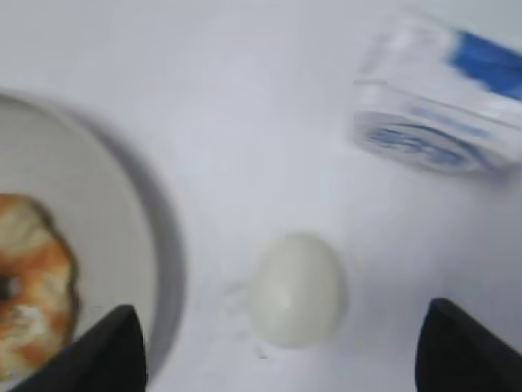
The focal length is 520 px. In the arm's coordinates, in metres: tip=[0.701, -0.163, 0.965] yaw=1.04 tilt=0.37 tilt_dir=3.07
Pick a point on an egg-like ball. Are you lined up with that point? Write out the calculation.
Egg-like ball: at (298, 289)
Where the gripper would land: (330, 250)
Offset right in the image: about -0.018 m
Offset up in the image: about -0.022 m
Image right, in the arm's axes = (cos(yaw), sin(yaw)) = (cos(1.04), sin(1.04)) = (0.506, 0.862)
Image up, in the arm's axes = (-sin(yaw), cos(yaw)) = (-0.862, 0.506)
Move = offset right * image right + offset up * image up = -0.018 * (0.506, 0.862) + (-0.022) * (-0.862, 0.506) = (0.010, -0.027) m
Target = tip + move = (0.701, -0.163) + (0.010, -0.027) = (0.711, -0.190) m
Length of the move = sqrt(0.010^2 + (-0.027)^2) = 0.029 m
Lined up (within 0.02 m)? 0.029 >= 0.02, so no
